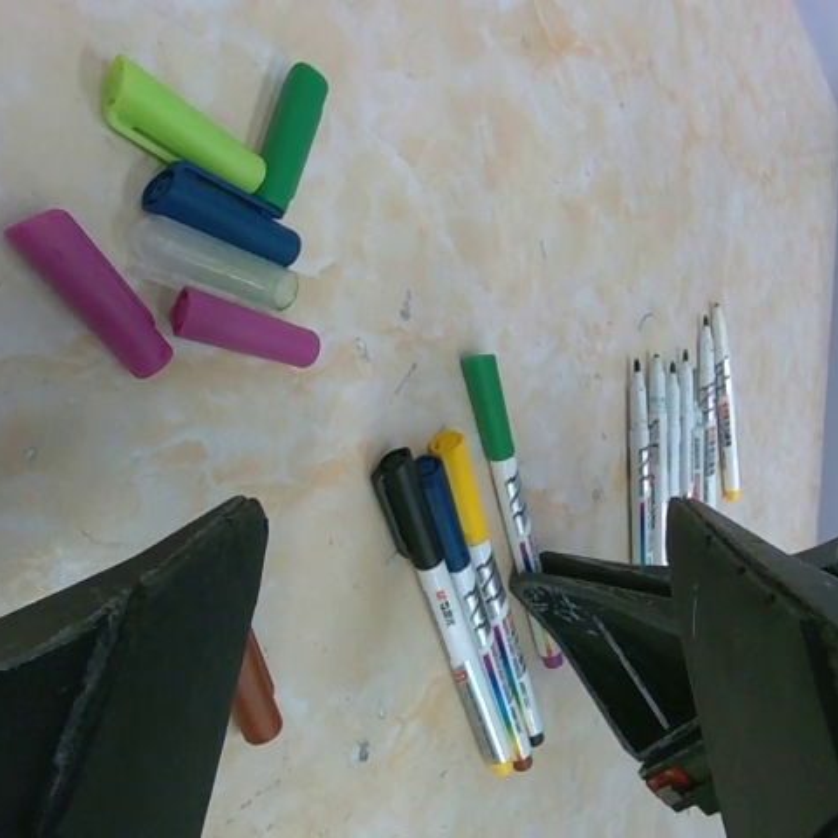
**Question:** Could you tell me how far to the left or right the brown cap at [255, 700] is from the fingers in centimetres? Round it.
**Answer:** For the fingers to line up with the brown cap at [255, 700], the hand should shift 5 centimeters left.

**Question:** what is distance of the brown cap at [255, 700] to the camera
Measure in centimetres. Round it.
**Answer:** The camera's distance to the brown cap at [255, 700] comes out to 20 centimeters.

